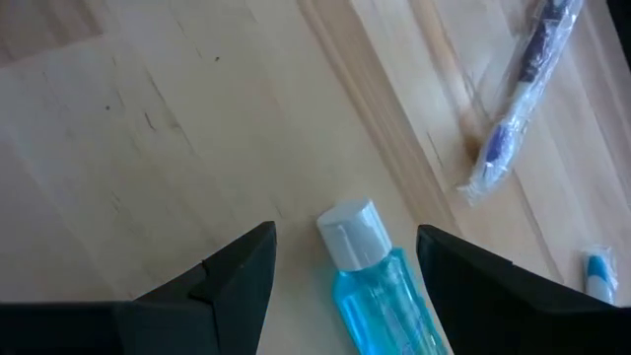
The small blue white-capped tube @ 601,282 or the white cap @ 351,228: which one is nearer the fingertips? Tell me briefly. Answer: I'd say the white cap.
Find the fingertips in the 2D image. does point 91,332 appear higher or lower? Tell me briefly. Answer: In the 2D image, point 91,332 appears lower than the fingertips.
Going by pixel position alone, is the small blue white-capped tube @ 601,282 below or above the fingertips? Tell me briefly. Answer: The small blue white-capped tube @ 601,282 appears below the fingertips in the shot.
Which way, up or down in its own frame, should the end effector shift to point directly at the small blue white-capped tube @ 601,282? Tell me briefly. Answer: It's down.
